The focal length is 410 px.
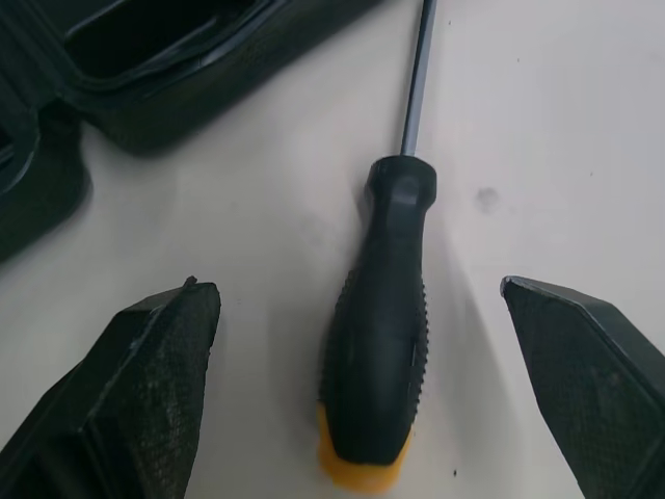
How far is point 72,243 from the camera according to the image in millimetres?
121

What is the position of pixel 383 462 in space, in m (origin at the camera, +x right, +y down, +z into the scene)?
(0.011, 0.046, 0.086)

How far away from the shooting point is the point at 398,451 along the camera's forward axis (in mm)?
88

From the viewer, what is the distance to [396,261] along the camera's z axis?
0.10 meters

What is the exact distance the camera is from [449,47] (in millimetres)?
139

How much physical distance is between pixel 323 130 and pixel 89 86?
2.62 inches

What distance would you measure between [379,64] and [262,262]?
0.08 m

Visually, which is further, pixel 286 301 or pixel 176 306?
pixel 286 301

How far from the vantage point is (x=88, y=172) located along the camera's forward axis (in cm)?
12.7

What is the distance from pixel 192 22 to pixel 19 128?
0.06 metres

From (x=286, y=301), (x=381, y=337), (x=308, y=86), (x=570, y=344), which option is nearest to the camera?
(x=570, y=344)

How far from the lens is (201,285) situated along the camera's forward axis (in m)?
0.09

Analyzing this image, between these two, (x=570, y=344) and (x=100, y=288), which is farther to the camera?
(x=100, y=288)

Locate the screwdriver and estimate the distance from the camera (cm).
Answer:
(379,343), 9.0 cm

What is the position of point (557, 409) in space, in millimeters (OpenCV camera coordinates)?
(42, 30, 75)

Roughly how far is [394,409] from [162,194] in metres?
0.09

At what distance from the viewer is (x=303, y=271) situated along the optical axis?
117 mm

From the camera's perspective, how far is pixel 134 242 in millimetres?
121
